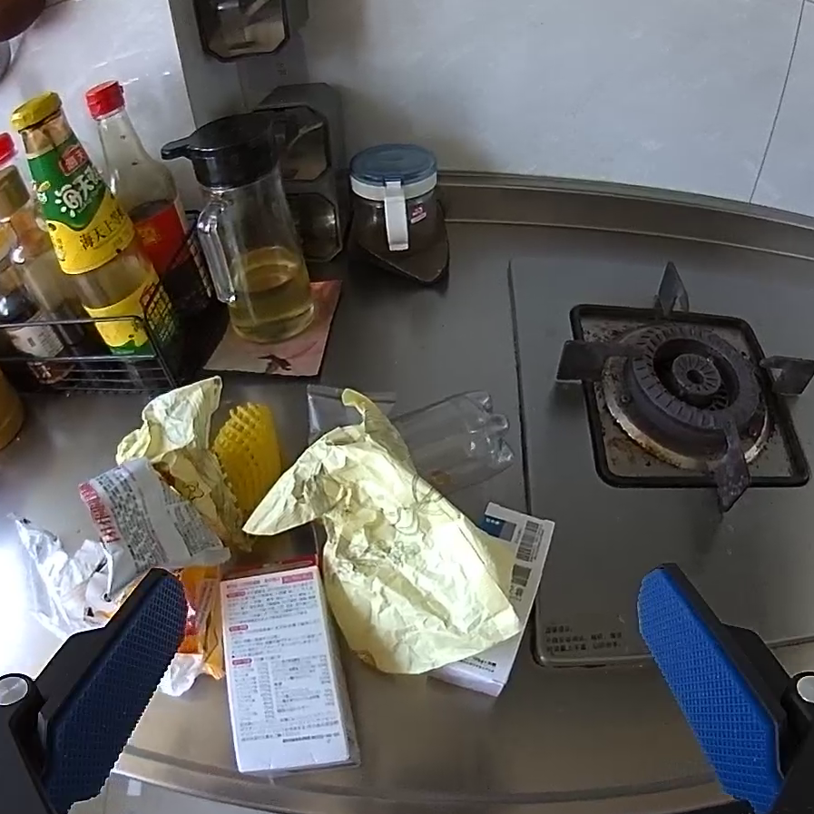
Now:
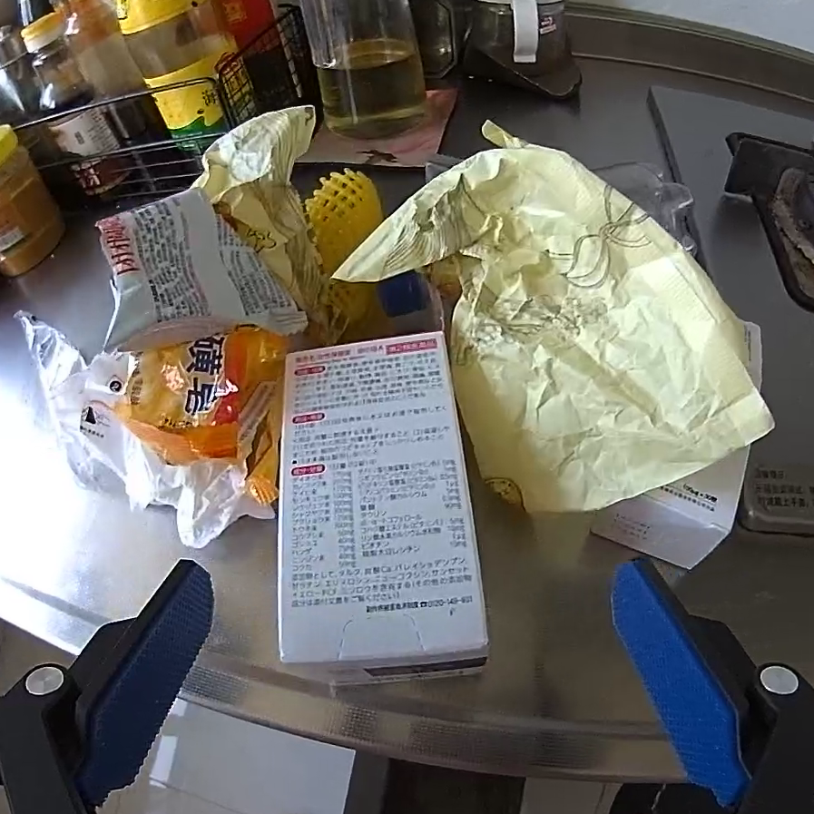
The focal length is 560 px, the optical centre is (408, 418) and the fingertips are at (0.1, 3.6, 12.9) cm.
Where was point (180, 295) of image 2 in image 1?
[148, 551]
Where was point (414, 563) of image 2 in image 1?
[306, 715]
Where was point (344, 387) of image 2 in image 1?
[258, 607]
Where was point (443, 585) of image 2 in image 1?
[323, 727]
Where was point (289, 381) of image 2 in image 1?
[224, 602]
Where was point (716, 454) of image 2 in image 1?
[485, 645]
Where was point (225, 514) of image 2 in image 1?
[191, 676]
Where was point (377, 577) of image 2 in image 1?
[287, 723]
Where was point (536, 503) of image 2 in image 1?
[383, 666]
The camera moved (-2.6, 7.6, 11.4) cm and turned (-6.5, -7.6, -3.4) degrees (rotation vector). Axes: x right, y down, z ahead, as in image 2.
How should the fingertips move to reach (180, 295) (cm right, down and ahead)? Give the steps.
In image 1: (148, 551)
Lens distortion: too large to triangulate
Depth ~ 18.3 cm
Right of the camera ~ -8.1 cm
Down from the camera ~ -4.4 cm
From the fingertips = (right, down, depth) - fingertips = (-8.1, -4.4, 18.3) - (0.1, 3.6, 12.9) = (-8.2, -8.0, 5.4) cm
Would the fingertips close on that exact spot? no
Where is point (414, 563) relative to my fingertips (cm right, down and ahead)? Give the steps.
In image 1: (306, 715)
Lens distortion: too large to triangulate
Depth ~ 15.1 cm
Right of the camera = (x - centre x) * depth / focal length = (414 - 408) * 15.1 / 560 = 0.2 cm
Down from the camera = (y - centre y) * depth / focal length = (563 - 418) * 15.1 / 560 = 3.9 cm
From the fingertips = (right, down, depth) - fingertips = (0.2, 3.9, 15.1) - (0.1, 3.6, 12.9) = (0.1, 0.3, 2.2) cm
Would the fingertips close on that exact spot? no
